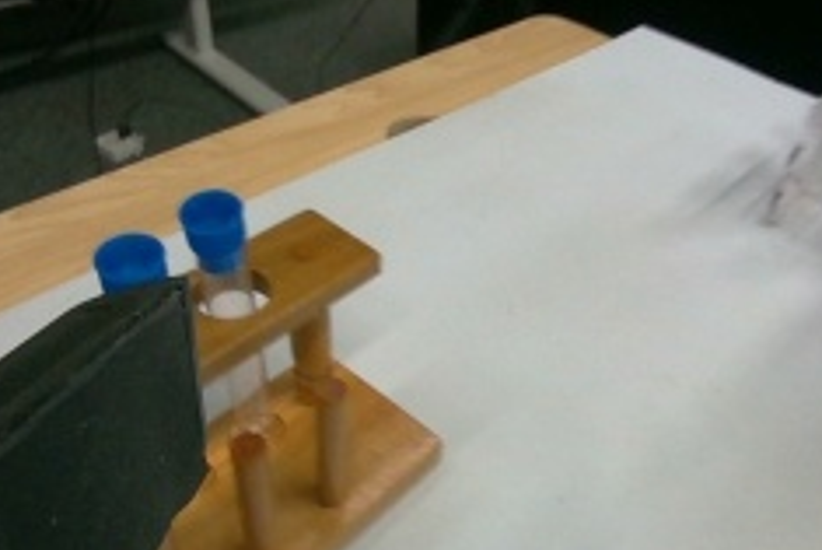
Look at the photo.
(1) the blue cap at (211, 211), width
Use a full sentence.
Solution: The blue cap at (211, 211) is roughly 14 mm across.
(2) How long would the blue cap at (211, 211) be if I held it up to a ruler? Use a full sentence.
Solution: The length of the blue cap at (211, 211) is about 22 mm.
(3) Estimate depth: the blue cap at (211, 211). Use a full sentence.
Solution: The distance between the lens and the blue cap at (211, 211) is 197 mm.
